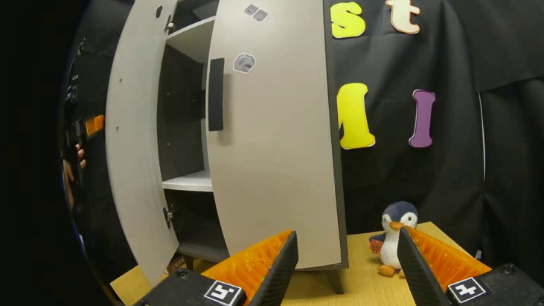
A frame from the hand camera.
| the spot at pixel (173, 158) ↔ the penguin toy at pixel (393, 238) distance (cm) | 69 |
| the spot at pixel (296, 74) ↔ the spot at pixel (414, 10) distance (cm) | 89 |
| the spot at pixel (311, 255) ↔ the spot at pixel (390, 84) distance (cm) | 75 |
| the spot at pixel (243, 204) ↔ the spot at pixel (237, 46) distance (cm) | 32 |
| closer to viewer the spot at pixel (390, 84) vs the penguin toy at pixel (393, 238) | penguin toy at pixel (393, 238) |
